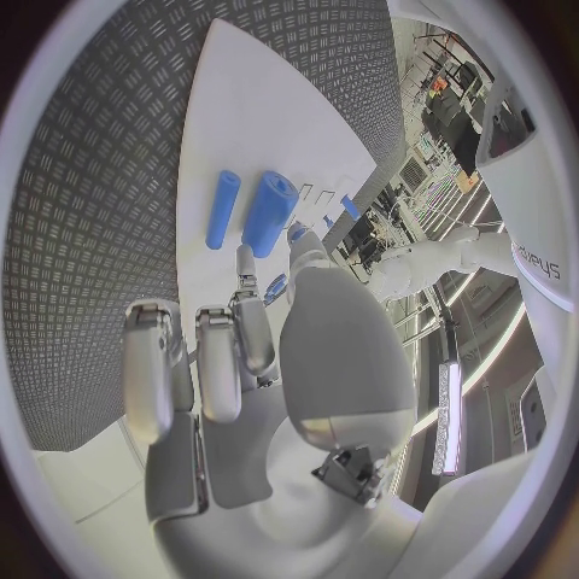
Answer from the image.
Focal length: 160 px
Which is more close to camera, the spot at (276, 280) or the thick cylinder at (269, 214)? thick cylinder at (269, 214)
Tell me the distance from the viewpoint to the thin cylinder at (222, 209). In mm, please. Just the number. 99
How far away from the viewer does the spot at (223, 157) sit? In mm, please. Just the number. 88
